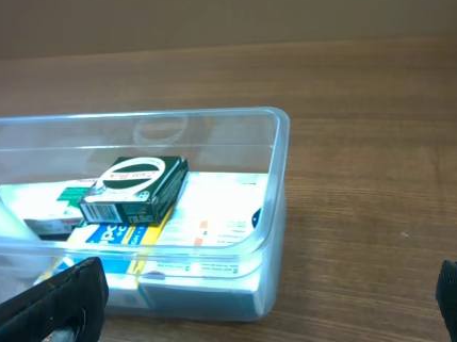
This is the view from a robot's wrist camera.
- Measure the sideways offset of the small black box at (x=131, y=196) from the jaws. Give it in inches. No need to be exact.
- left: 5 inches
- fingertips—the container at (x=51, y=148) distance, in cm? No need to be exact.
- 31 centimetres
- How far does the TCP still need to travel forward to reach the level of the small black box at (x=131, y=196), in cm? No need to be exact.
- 15 centimetres
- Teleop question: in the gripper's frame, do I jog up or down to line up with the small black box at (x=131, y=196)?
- down
